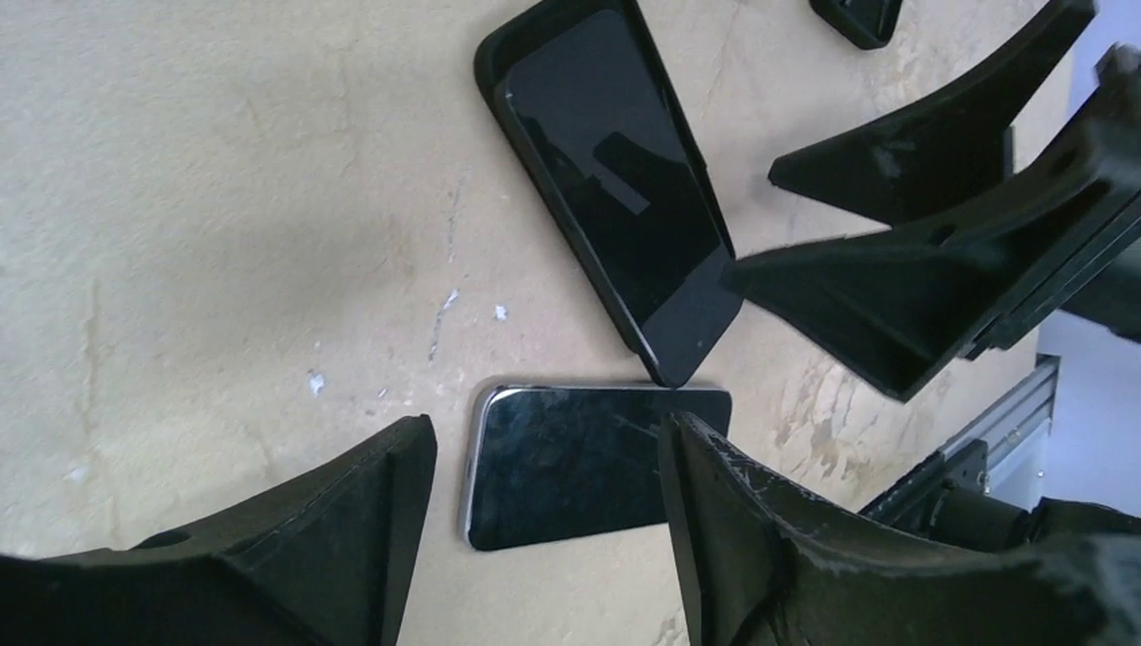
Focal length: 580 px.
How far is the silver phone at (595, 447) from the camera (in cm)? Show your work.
Real size ≈ 7.2 cm
Endpoints: (592, 535), (598, 380)
Size in the image = sqrt((598 - 592)^2 + (535 - 380)^2) = 155 px
Depth = focal length * real size / size in the image = 580 * 7.2 / 155 = 26.9 cm
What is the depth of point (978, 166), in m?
0.233
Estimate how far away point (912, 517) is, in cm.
47.3
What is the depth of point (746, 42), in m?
0.278
